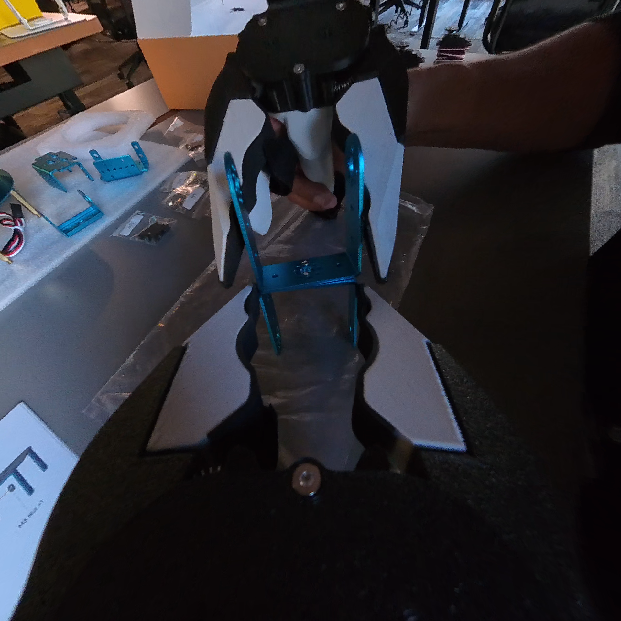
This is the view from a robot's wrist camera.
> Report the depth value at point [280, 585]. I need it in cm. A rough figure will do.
approximately 4 cm
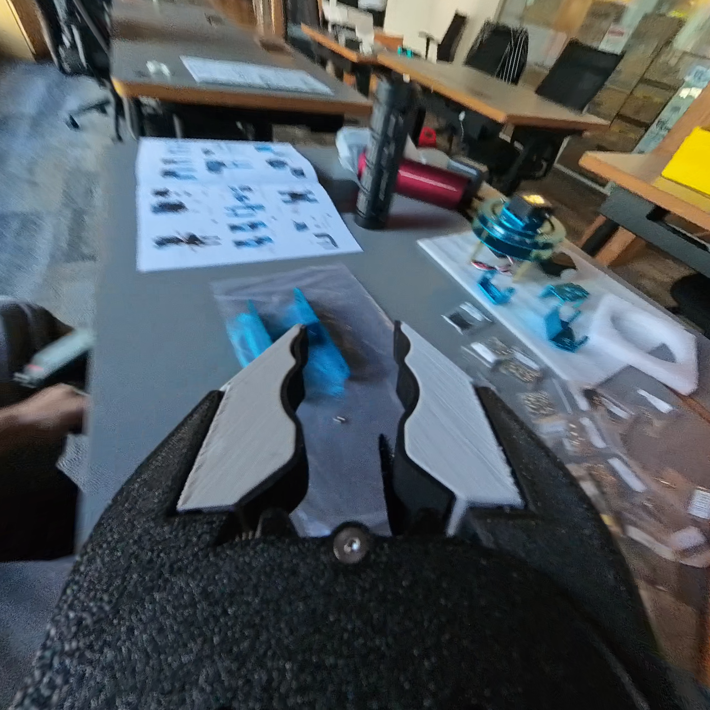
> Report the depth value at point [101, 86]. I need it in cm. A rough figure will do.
approximately 284 cm
